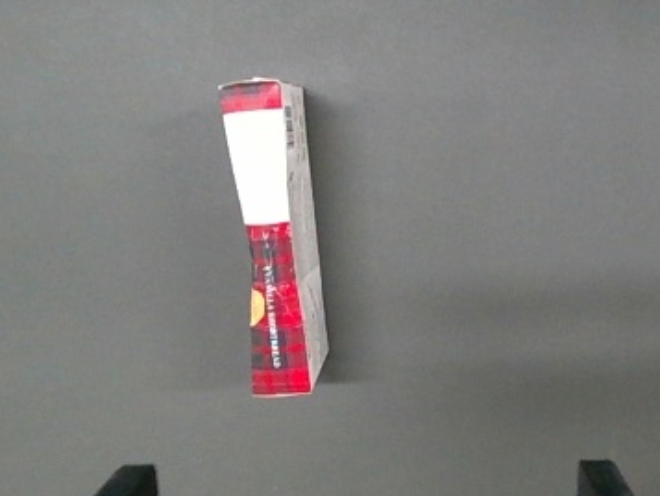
Operator: Does the surface at [148, 15] fall at a range of less than 0.78m from the camera? Answer yes or no.
Robot: Yes
Operator: How far do you reckon the surface at [148, 15] is from the surface at [540, 184]? Roughly is fine.
Robot: 0.31m
Operator: How much distance lies between the surface at [48, 287] and the surface at [100, 278], point to point? Roughly is fine.
Robot: 0.04m
Operator: I'd like the distance from the camera to the surface at [518, 102]. Roughly is fine.
Robot: 0.50m
Operator: How far back from the lens is the surface at [363, 102]? Roughly is fine.
Robot: 0.52m
